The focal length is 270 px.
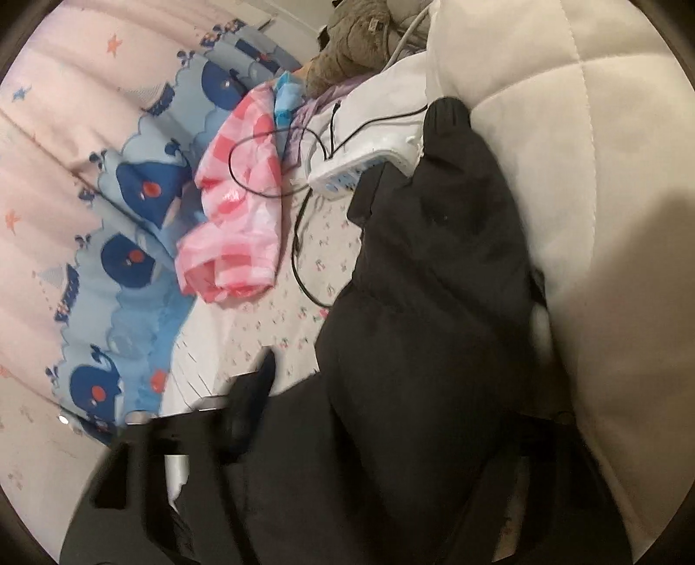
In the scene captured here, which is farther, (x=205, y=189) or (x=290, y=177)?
(x=205, y=189)

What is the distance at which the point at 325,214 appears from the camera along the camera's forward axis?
354mm

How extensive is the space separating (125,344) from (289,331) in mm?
752

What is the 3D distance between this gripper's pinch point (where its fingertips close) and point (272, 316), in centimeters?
23.4

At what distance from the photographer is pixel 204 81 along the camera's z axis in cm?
59.3

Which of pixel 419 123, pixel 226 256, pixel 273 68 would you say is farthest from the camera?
pixel 273 68

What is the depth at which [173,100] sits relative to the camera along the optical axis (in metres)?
0.566

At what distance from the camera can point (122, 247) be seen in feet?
2.094

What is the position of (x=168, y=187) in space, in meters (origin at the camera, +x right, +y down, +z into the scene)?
(-0.460, -0.249, 0.552)

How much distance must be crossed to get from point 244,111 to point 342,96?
234 mm

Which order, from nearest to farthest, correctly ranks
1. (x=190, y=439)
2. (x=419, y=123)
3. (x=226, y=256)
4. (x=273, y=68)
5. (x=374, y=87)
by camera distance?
(x=190, y=439) < (x=419, y=123) < (x=374, y=87) < (x=226, y=256) < (x=273, y=68)

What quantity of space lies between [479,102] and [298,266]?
292 mm

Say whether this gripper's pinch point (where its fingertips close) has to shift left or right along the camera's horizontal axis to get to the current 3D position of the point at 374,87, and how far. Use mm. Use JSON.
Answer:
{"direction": "right", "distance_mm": 36}

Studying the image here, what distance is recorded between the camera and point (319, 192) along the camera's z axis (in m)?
0.369

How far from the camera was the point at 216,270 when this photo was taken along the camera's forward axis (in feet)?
1.392

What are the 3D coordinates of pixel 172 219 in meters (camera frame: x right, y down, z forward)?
(-0.438, -0.162, 0.564)

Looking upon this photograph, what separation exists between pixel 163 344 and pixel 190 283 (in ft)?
1.399

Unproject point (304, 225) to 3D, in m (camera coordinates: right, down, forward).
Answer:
(-0.060, -0.084, 0.379)

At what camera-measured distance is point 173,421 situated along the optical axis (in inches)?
2.55

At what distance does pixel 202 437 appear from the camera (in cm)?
6.0

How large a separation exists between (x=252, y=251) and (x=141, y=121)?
0.628 metres

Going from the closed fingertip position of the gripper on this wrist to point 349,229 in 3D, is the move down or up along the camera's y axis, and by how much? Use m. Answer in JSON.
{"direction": "up", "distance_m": 0.096}

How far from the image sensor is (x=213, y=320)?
1.632 feet

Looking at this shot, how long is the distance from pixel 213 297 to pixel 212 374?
0.148 meters

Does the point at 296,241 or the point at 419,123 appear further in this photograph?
the point at 296,241

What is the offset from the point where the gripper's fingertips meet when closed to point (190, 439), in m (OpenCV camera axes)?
(-0.046, 0.009, -0.070)
